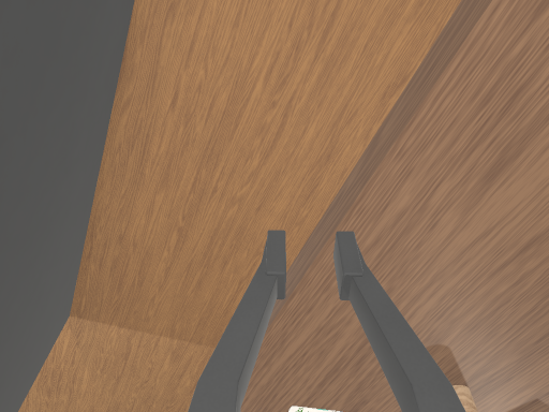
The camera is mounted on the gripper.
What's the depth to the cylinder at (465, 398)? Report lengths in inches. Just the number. 12.0
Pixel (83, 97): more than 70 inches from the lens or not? no
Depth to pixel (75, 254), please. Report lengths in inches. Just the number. 52.0
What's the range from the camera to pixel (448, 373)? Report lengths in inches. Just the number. 12.0
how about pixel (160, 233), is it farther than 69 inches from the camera no
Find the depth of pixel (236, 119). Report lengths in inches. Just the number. 43.9
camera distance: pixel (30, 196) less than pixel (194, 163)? yes
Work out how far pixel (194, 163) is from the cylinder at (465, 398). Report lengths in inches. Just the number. 39.8
